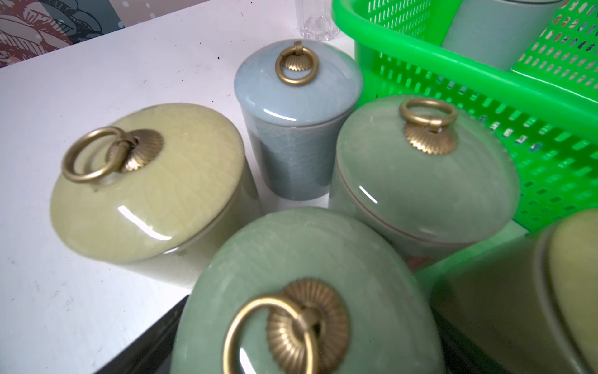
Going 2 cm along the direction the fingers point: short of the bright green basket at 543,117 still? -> yep
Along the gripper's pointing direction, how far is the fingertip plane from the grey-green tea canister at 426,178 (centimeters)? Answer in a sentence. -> For the fingertips to be even with the grey-green tea canister at 426,178, the arm must advance 1.4 cm.
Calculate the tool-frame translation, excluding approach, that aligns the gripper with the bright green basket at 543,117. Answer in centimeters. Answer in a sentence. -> To center the bright green basket at 543,117 on the tool axis, the gripper moves 11.6 cm right and 7.0 cm up.
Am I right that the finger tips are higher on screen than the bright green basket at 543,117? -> Nope.
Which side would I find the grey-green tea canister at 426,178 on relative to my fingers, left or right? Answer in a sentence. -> The grey-green tea canister at 426,178 is positioned to the gripper's right.
